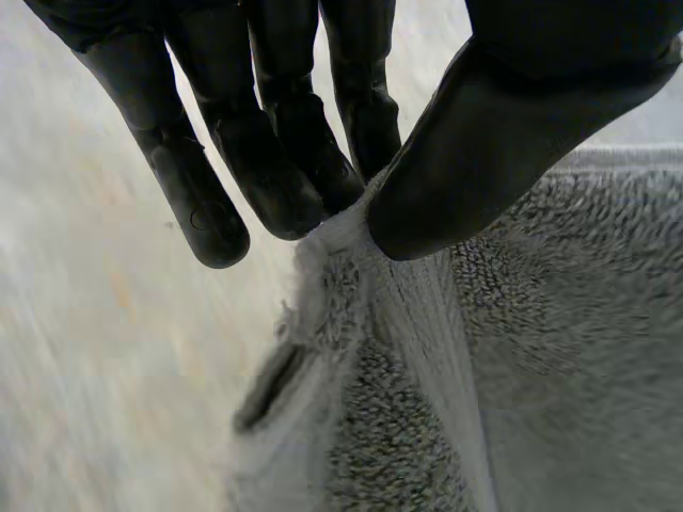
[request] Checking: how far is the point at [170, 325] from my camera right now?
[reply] 598 millimetres.
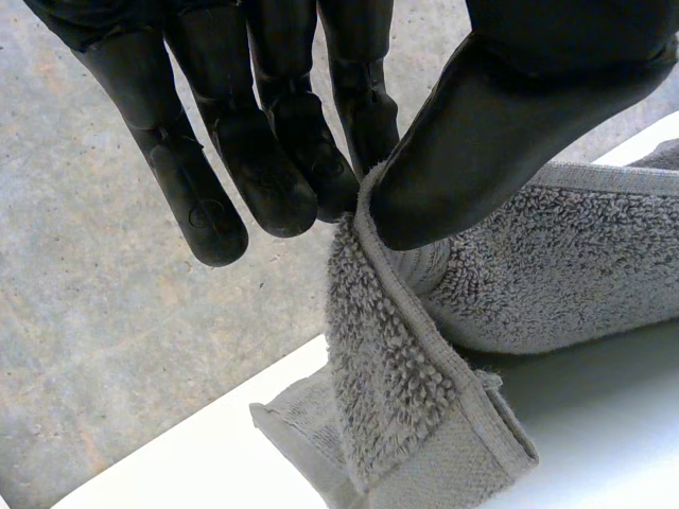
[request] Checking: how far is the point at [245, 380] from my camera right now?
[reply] 546 millimetres.
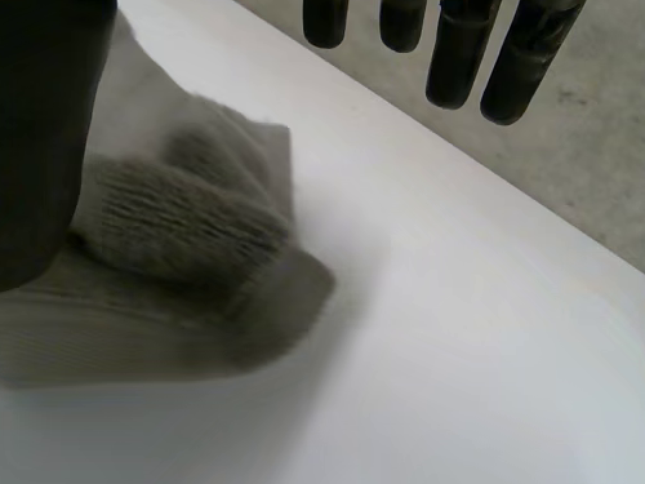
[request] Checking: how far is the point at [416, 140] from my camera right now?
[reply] 513 millimetres.
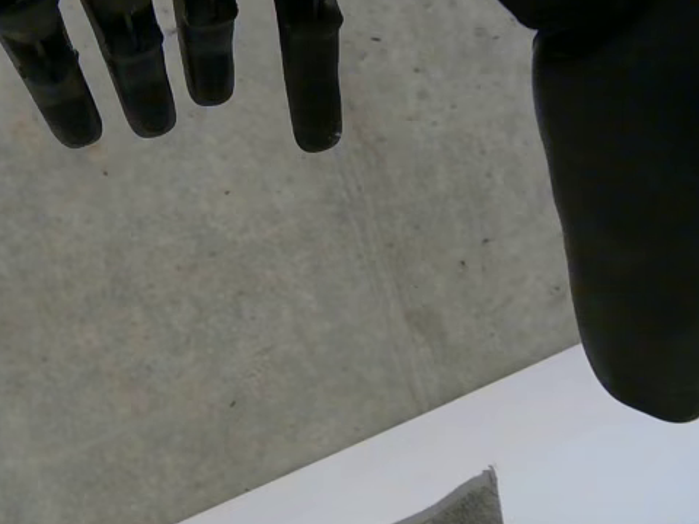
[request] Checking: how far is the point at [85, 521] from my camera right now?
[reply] 574 millimetres.
